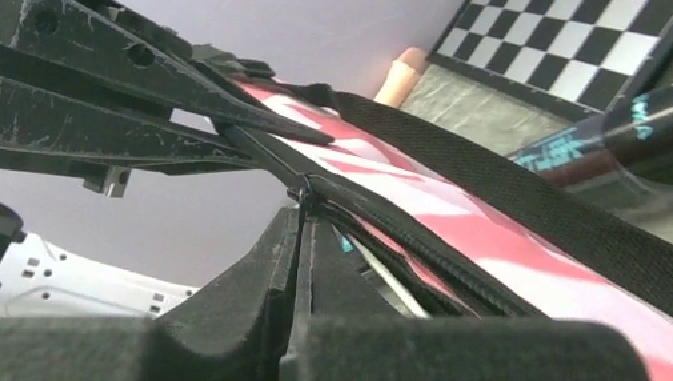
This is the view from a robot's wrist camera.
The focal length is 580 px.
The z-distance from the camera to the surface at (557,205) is 7.5 inches.
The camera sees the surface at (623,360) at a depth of 1.3 inches.
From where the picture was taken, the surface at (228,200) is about 31.6 inches away.
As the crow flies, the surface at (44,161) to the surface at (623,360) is 8.1 inches.
